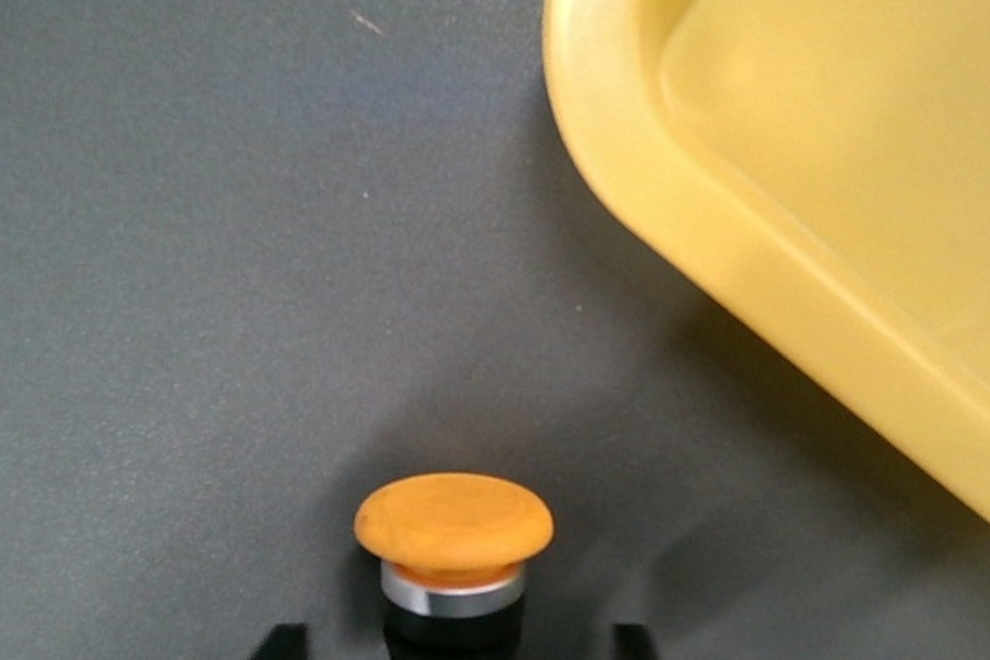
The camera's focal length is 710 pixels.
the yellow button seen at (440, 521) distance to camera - 132mm.
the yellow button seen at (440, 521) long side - 37mm.
